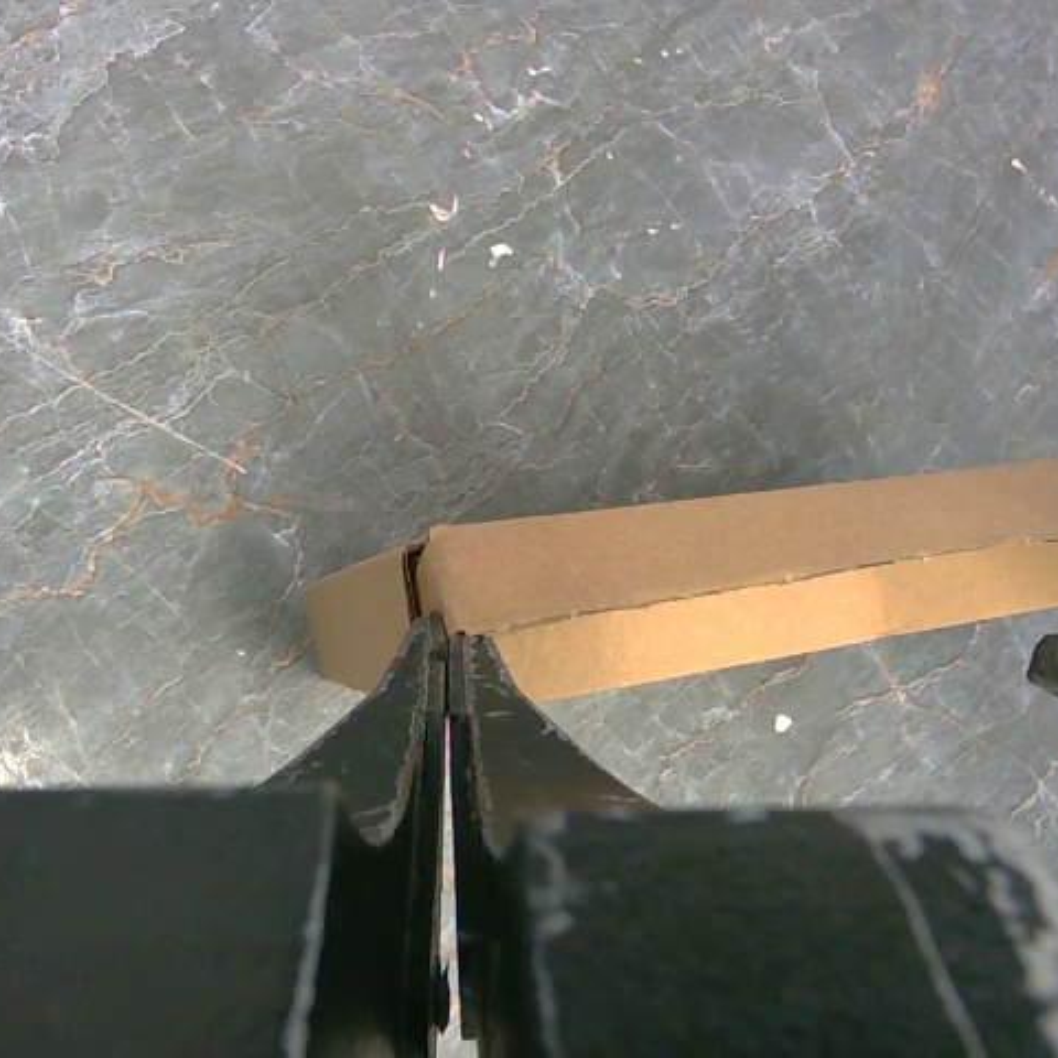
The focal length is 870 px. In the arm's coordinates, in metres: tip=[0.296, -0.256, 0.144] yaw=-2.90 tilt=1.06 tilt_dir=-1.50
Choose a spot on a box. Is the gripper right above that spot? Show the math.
Box: pixel (735, 576)
Spot straight below the gripper: (352, 658)
Error right in the image ≈ 0.050 m
Error up in the image ≈ 0.012 m
Image right, in the arm's axes = (cos(yaw), sin(yaw)) = (cos(-2.90), sin(-2.90)) = (-0.971, -0.239)
Image up, in the arm's axes = (-sin(yaw), cos(yaw)) = (0.239, -0.971)
Move = error right · image right + error up · image up = 0.050 · (-0.971, -0.239) + 0.012 · (0.239, -0.971) = (-0.046, -0.024) m
Goal = tip + move = (0.296, -0.256) + (-0.046, -0.024) = (0.250, -0.280) m
Distance to move = √((-0.046)² + (-0.024)²) = 0.052 m
Lined up (within 0.02 m)? 0.052 ≥ 0.02, so no
